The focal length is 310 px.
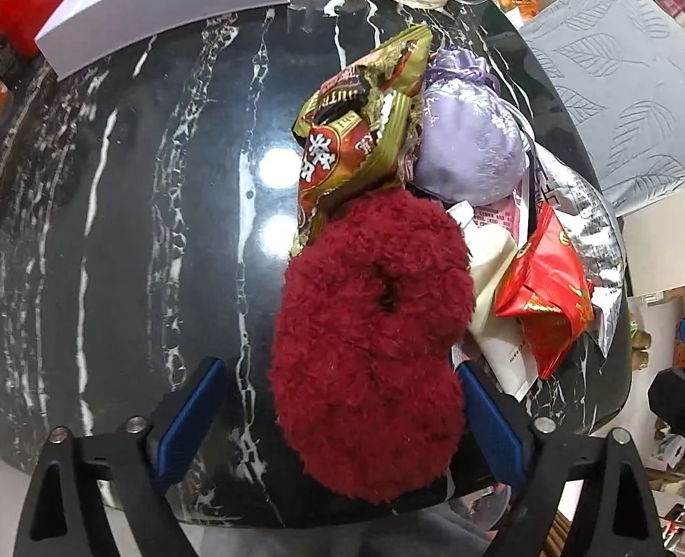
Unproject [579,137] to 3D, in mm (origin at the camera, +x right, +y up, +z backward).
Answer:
(212, 124, -191)

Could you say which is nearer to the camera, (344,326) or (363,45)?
(344,326)

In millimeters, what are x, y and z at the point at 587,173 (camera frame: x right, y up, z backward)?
(202, 86, -182)

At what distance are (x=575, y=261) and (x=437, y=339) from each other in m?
0.071

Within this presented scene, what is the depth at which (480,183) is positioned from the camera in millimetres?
122

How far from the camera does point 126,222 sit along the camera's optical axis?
0.129 meters

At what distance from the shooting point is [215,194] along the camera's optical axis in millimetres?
138

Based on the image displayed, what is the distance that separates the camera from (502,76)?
0.187 metres

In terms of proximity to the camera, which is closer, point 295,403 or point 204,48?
point 295,403

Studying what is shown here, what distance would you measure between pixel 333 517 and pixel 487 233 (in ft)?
0.487

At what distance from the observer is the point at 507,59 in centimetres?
19.5

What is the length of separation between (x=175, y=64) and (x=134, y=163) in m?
0.086

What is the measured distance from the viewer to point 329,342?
3.48 inches

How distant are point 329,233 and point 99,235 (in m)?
0.130

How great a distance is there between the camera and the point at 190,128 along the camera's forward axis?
0.470 feet

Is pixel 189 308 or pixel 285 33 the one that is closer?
pixel 189 308

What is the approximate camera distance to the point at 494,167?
11.7 centimetres

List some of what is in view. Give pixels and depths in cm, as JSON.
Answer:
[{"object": "lilac satin pouch", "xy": [468, 147], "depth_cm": 11.5}, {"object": "red packet", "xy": [548, 297], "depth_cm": 9.8}, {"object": "fluffy dark red scrunchie", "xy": [368, 342], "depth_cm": 9.0}, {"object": "green-and-red snack packet", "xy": [358, 136], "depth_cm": 8.6}, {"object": "black marble table", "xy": [138, 236], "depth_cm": 12.9}, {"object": "white tube", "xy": [494, 277], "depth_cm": 11.1}]
